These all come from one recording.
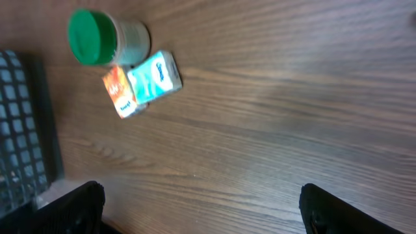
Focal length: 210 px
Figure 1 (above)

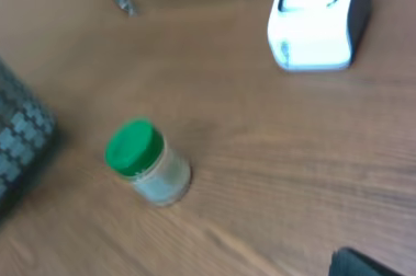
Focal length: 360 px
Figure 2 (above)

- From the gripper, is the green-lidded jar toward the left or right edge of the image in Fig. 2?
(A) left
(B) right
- A
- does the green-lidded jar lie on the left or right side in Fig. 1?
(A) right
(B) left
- B
